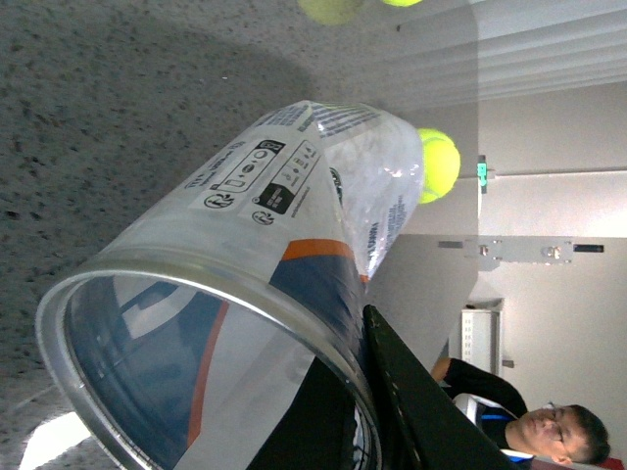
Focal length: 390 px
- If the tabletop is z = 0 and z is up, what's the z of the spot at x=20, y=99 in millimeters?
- It's 0 mm up.
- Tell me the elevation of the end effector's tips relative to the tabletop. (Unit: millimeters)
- The tips are 80 mm up.
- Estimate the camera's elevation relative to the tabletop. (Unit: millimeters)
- It's 120 mm up.
